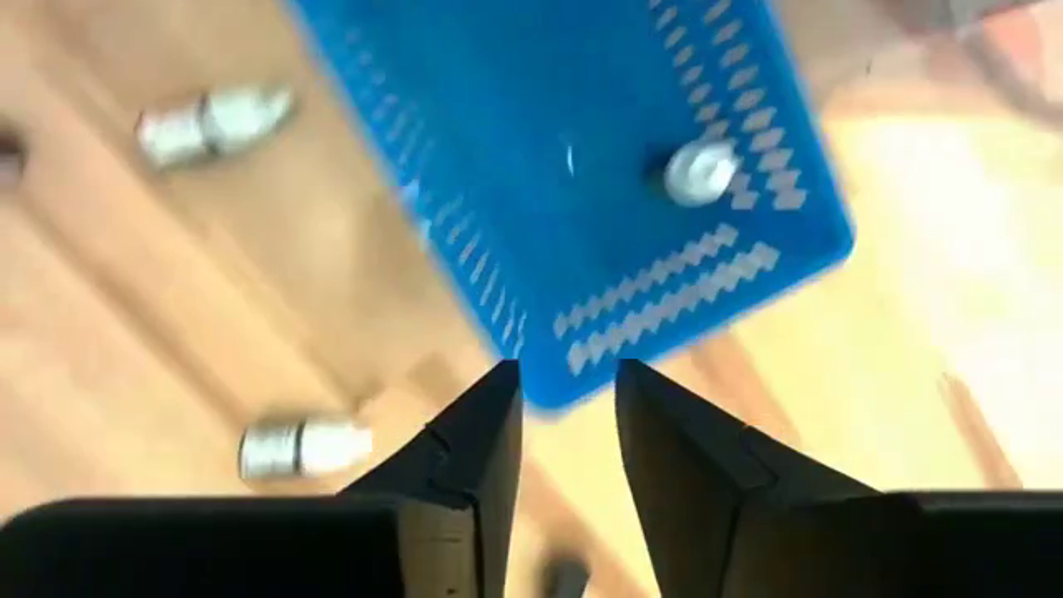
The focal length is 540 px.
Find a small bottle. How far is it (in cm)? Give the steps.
Position in the image: (311, 446)
Edge pixels: (240, 449), (371, 444)
Apparent span = √((371 - 240)² + (449 - 444)²) = 131 px
Actual span ≈ 4.8 cm
Depth = focal length × actual span / apparent span = 540 × 4.8 / 131 = 19.8 cm
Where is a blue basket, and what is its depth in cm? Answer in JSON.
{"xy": [529, 98], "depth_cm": 19.6}
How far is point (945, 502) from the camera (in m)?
0.035
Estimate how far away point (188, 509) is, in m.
0.035
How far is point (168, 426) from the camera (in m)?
0.214
